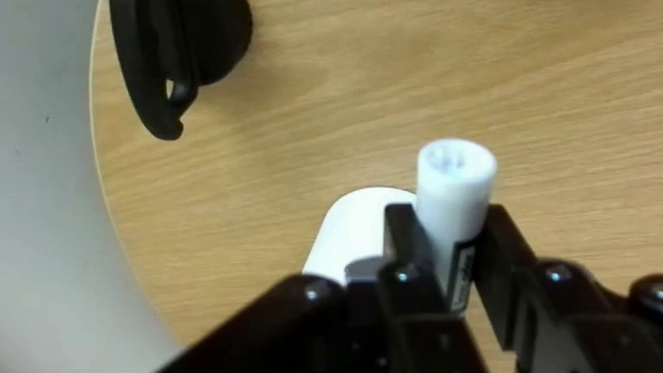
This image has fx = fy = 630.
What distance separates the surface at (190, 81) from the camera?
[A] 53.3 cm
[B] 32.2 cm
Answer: [B]
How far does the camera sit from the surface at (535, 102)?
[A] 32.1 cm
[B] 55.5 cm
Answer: [A]
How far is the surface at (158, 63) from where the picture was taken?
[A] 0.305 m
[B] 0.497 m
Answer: [A]
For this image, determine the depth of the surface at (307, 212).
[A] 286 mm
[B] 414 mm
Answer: [B]
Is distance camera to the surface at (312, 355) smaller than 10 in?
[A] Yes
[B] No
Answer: [A]
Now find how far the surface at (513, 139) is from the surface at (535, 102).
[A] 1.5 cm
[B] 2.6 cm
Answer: [B]
